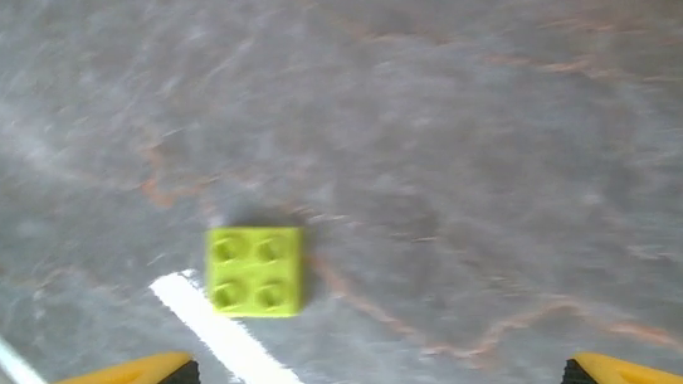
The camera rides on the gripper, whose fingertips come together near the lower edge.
The lateral shift required before the jaws line up with the lime green lego is 46 millimetres to the left.
Projected onto the approach axis, the distance from the fingertips to the lime green lego comes to 78 millimetres.
